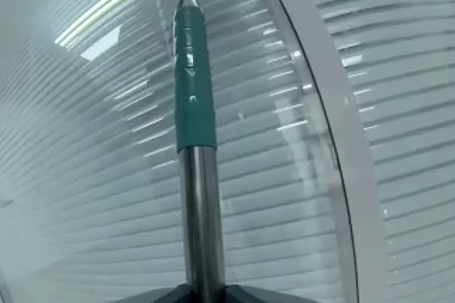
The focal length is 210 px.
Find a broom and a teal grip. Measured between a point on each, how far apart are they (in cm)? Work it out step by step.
Broom: at (203, 212), depth ≈ 10.6 cm
Teal grip: at (190, 85), depth ≈ 11.7 cm
Gap in the image plane ≈ 7.1 cm
Depth gap = 11.7 − 10.6 = 1.1 cm
Straight-line distance = √(gap in the image plane² + depth gap²) = √(7.1² + 1.1²) = 7.2 cm
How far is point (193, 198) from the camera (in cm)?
10.7
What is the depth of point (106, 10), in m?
0.291
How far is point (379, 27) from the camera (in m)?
0.162
